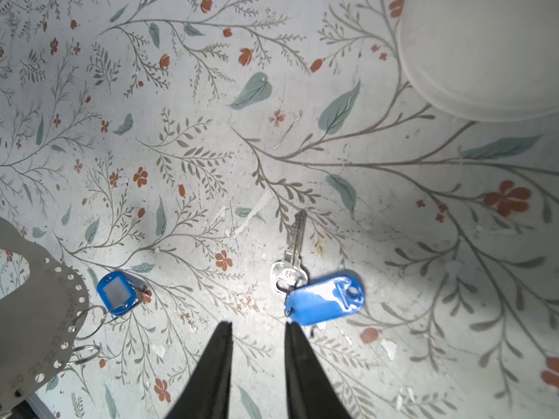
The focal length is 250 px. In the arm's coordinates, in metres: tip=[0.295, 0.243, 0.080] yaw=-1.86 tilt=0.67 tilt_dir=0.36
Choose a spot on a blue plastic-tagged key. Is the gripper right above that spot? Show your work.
Blue plastic-tagged key: at (332, 298)
Going straight down, the gripper lands at: (255, 335)
Error right in the picture ≈ 0.018 m
Error up in the picture ≈ -0.005 m, after correcting for the viewing angle (in raw pixels, the point is above the landing spot)
Picture right, in the arm's axes = (cos(yaw), sin(yaw)) = (cos(-1.86), sin(-1.86)) = (-0.285, -0.958)
Picture up, in the arm's axes = (-sin(yaw), cos(yaw)) = (0.958, -0.285)
Move = error right · picture right + error up · picture up = 0.018 · (-0.285, -0.958) + (-0.005) · (0.958, -0.285) = (-0.010, -0.016) m
Goal = tip + move = (0.295, 0.243) + (-0.010, -0.016) = (0.285, 0.227) m
Distance to move = √((-0.010)² + (-0.016)²) = 0.019 m
Lined up (within 0.02 m)? 0.019 < 0.02, so yes
